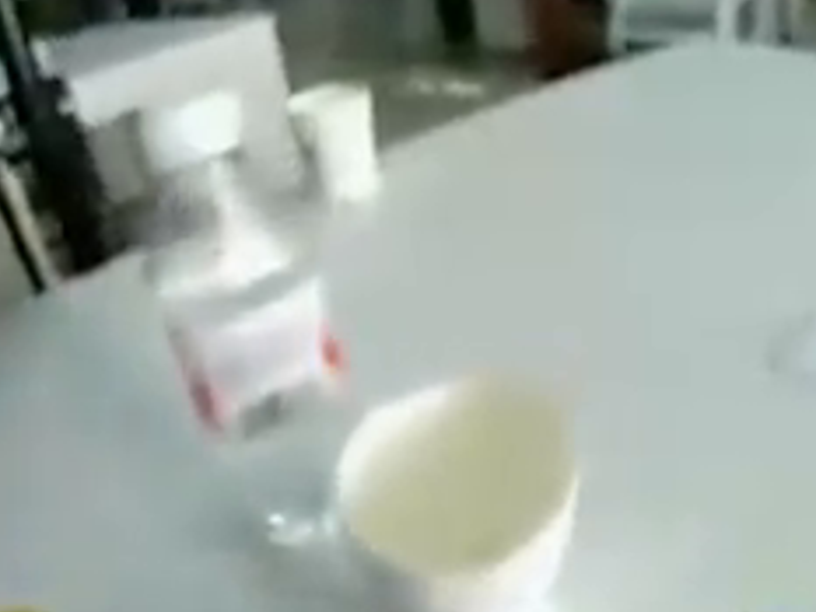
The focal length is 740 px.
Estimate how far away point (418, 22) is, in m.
4.513
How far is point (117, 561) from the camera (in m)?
0.292
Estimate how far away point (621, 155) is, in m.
0.577
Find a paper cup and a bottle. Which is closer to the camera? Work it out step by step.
Paper cup: pixel (457, 480), depth ≈ 19.4 cm
Bottle: pixel (239, 288), depth ≈ 22.7 cm
Compare the depths: 19.4 < 22.7
Closer to the camera: paper cup
